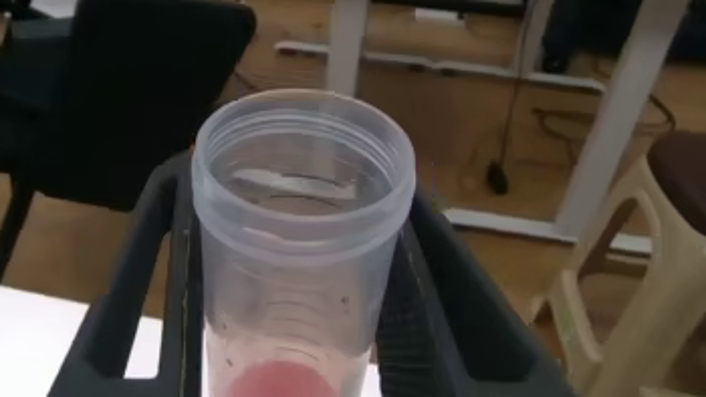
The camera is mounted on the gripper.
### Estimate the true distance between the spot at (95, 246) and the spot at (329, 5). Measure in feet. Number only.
6.3

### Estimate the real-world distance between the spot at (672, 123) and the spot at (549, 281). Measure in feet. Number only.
3.5

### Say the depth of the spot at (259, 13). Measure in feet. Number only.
9.3

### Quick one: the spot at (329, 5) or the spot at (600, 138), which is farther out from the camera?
spot at (329, 5)

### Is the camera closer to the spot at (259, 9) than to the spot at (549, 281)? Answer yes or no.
No.

